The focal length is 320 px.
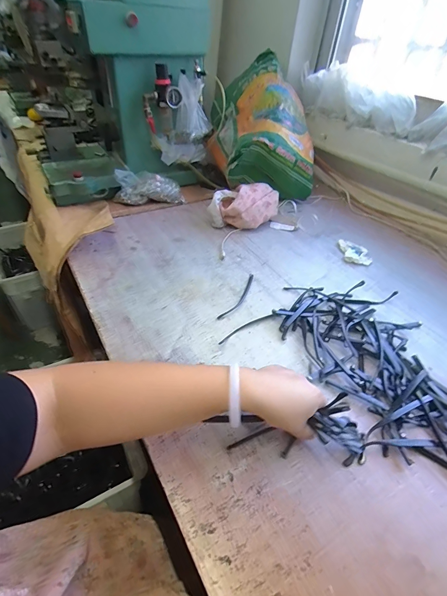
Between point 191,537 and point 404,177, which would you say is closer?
point 191,537

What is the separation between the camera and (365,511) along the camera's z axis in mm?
343

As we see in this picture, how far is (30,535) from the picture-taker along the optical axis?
407 millimetres

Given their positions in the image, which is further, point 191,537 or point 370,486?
point 370,486

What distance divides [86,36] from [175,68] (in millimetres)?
195

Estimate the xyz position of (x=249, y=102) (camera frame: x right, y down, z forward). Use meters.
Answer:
(0.074, -0.561, 0.913)

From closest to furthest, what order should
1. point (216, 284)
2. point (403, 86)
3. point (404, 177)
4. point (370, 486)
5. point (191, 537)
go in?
point (191, 537) → point (370, 486) → point (216, 284) → point (404, 177) → point (403, 86)

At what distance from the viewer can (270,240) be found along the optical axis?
0.76m

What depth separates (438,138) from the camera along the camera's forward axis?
30.70 inches

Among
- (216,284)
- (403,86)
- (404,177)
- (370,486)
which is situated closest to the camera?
(370,486)

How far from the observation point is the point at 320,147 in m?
1.00

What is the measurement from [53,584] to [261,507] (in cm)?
21.2

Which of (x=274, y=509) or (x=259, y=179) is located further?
(x=259, y=179)

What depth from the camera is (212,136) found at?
917 millimetres

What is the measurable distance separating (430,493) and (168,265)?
540 mm

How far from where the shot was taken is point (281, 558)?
0.31 meters

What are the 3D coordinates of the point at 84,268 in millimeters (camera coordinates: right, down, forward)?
(-275, -58, 628)

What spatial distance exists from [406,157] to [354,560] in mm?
853

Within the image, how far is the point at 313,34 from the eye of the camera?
962 millimetres

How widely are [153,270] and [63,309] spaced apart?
23.9cm

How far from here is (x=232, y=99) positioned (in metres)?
1.00

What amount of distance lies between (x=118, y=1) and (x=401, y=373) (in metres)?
0.86

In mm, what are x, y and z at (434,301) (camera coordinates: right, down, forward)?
(417, 8, 630)
